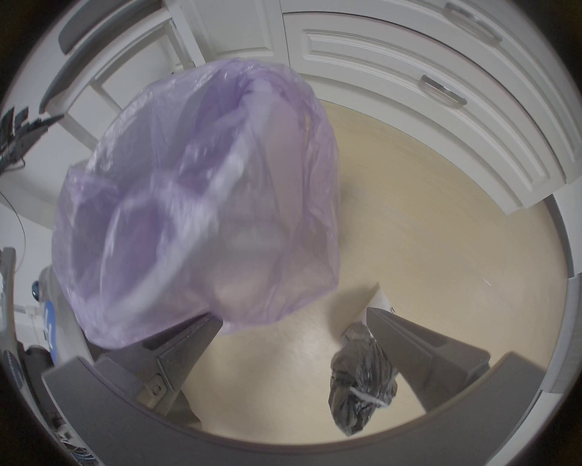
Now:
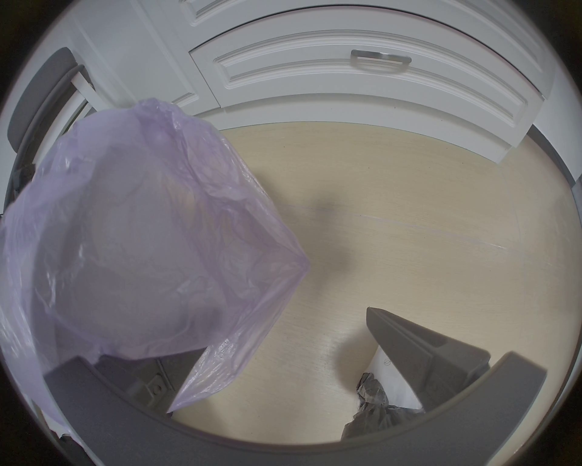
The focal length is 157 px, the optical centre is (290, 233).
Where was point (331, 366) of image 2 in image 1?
[325, 310]
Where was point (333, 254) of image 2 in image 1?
[353, 224]
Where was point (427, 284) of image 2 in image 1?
[415, 274]
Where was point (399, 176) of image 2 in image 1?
[421, 187]
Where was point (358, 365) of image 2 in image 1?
[348, 317]
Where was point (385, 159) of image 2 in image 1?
[415, 170]
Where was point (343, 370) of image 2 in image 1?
[334, 317]
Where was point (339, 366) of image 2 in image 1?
[331, 313]
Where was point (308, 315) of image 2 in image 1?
[320, 264]
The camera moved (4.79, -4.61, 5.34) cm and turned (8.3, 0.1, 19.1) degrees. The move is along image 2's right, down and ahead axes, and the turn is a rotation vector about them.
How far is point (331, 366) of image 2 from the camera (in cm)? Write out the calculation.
Same point in image 1: (325, 310)
Lens distortion: too large to triangulate
Depth by eye ≈ 17.4 cm
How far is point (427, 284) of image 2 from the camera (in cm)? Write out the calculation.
Same point in image 1: (415, 274)
Lens distortion: too large to triangulate
Depth by eye ≈ 18.2 cm
